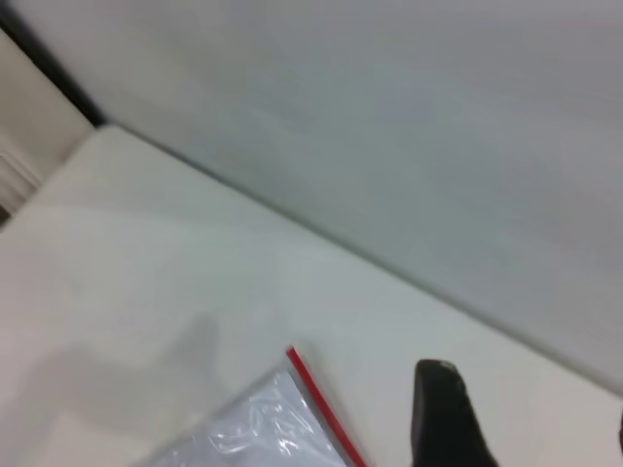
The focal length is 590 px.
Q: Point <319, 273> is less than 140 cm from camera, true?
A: yes
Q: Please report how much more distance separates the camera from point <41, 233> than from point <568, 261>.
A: 43.5 cm behind.
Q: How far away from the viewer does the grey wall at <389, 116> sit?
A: Estimated at 39.7 cm.
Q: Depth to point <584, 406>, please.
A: I'd say 53.6 cm.
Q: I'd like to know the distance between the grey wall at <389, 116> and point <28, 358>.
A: Estimated: 57.3 cm.
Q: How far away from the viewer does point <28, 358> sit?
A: Roughly 73.8 cm from the viewpoint.
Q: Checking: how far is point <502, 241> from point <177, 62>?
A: About 33.2 cm, straight-line.
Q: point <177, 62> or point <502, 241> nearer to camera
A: Point <502, 241>, by the look of it.
